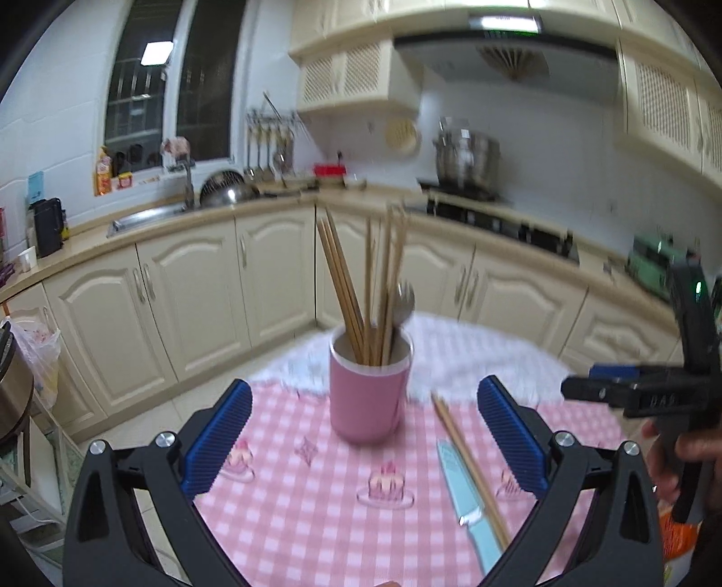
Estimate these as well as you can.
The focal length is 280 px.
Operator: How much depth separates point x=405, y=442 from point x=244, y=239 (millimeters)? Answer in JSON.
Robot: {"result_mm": 804}
